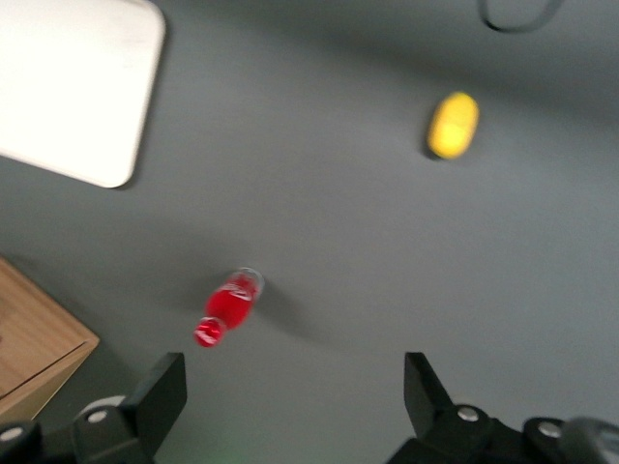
Assess if pixel <89, 371> is at a larger distance from the camera than the cabinet at <35, 337>.
yes
Assess if pixel <164, 116> is at a larger distance from the camera than pixel <169, 436>.
no
Assess if pixel <357, 33> is at a larger distance from the camera than pixel <244, 341>.
no
